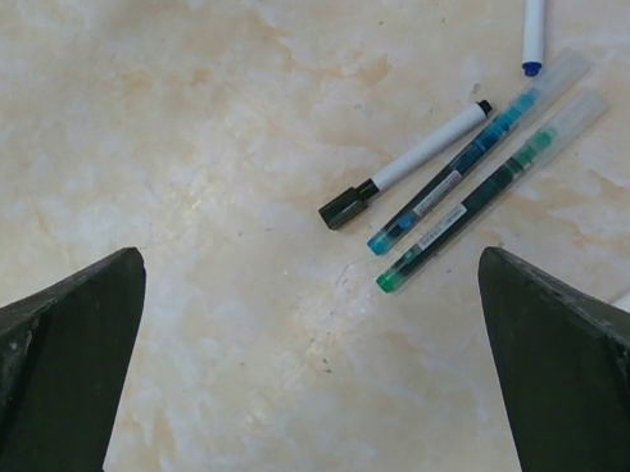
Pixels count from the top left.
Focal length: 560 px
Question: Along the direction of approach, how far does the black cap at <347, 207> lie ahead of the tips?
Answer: 3.9 inches

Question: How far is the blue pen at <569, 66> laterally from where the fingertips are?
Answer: 5.0 inches to the right

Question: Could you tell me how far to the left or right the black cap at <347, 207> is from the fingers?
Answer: 0.6 inches to the right

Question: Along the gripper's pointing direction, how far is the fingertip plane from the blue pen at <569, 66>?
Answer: 5.7 inches

